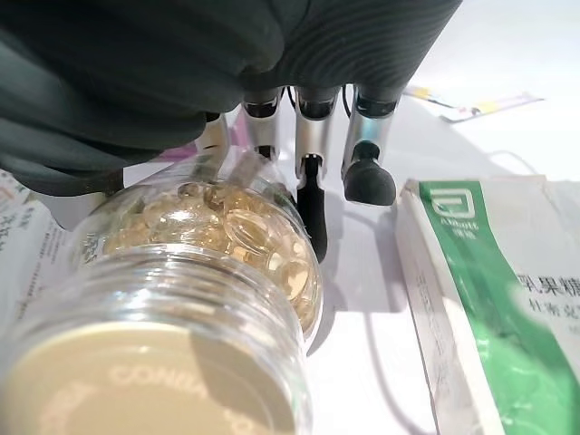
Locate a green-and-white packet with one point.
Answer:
(494,299)

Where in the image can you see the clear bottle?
[194,299]

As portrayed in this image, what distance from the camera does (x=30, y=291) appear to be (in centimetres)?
13.5

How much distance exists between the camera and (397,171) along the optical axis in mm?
200
